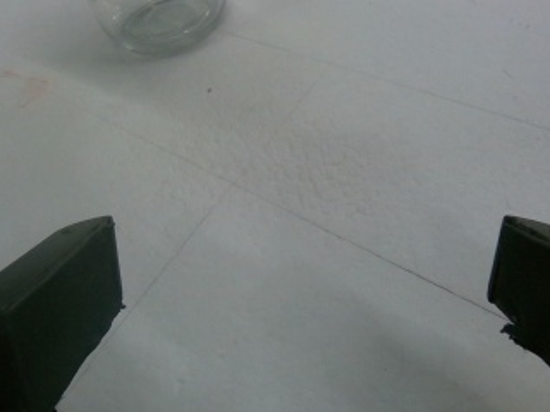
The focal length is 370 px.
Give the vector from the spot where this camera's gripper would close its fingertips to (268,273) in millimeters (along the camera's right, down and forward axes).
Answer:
(-9, 21, 36)

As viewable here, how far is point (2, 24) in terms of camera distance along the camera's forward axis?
27.3 centimetres

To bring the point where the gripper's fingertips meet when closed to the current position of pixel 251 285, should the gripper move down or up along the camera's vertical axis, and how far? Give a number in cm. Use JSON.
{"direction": "down", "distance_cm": 2.5}

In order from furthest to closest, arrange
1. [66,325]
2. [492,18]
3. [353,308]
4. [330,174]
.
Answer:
[492,18]
[330,174]
[353,308]
[66,325]

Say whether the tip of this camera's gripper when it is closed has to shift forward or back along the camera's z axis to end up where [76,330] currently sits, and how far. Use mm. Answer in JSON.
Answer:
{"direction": "back", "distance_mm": 42}

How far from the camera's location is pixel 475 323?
13.1 centimetres

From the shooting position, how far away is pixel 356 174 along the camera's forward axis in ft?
0.552

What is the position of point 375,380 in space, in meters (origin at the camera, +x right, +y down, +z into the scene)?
(0.034, 0.059, 0.125)

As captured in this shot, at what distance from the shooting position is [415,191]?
0.526 ft

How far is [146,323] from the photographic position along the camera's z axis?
0.144 m

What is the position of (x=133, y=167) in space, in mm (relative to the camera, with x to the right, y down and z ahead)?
(-71, -19, 186)

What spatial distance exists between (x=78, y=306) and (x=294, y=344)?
8.3 cm

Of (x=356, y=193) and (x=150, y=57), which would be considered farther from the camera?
(x=150, y=57)

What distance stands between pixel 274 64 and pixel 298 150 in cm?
6.5

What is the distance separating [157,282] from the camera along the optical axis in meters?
0.153

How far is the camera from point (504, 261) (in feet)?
0.279

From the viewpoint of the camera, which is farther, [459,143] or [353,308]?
[459,143]

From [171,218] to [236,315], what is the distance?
0.054 metres

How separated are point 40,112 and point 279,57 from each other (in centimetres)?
14.4

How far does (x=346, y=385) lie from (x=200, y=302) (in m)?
0.061

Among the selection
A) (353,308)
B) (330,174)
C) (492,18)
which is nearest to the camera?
(353,308)

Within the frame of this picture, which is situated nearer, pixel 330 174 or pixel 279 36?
pixel 330 174

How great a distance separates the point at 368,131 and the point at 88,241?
14.0 centimetres

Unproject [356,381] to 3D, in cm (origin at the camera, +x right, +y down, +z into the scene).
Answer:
(2.7, 5.9, 12.6)

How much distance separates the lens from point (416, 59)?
7.94 inches

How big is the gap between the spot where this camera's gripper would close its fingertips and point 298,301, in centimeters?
4.2

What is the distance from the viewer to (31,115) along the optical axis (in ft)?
0.708
